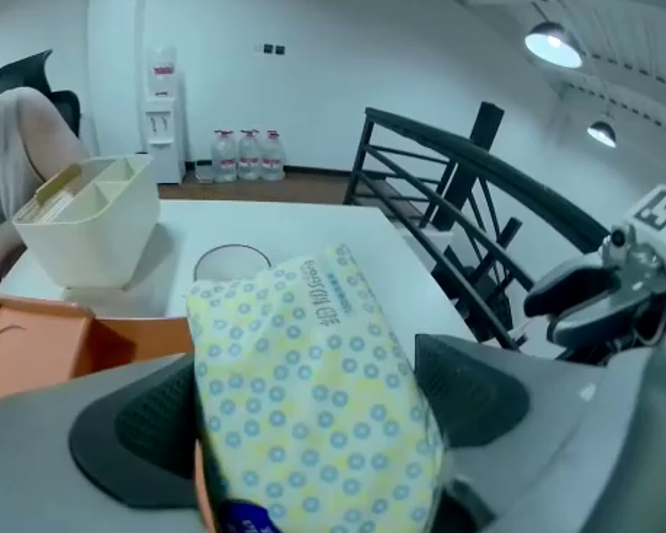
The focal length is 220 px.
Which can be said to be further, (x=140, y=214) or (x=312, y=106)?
(x=312, y=106)

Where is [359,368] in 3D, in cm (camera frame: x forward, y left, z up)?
(7.0, -0.9, -3.3)

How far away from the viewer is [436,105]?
2175mm

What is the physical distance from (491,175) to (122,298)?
35.89 inches

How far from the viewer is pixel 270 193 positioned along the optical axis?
1.97 meters

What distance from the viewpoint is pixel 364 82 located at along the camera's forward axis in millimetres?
1844

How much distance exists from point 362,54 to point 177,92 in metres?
1.86

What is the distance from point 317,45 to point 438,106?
5.376ft

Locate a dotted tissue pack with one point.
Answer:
[303,347]

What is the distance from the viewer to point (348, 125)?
2138 mm

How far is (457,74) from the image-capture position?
6.403 feet

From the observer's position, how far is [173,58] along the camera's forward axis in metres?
1.01

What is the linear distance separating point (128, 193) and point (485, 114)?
2.16 meters

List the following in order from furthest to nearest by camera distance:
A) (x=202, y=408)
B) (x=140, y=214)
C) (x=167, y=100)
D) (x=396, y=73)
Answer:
(x=396, y=73) > (x=167, y=100) > (x=140, y=214) > (x=202, y=408)

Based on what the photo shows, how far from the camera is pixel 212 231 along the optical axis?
14.33 inches

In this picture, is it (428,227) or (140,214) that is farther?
(428,227)

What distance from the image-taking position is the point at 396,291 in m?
0.38

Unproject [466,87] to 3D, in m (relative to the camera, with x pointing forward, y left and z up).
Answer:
(2.080, -1.800, 2.202)
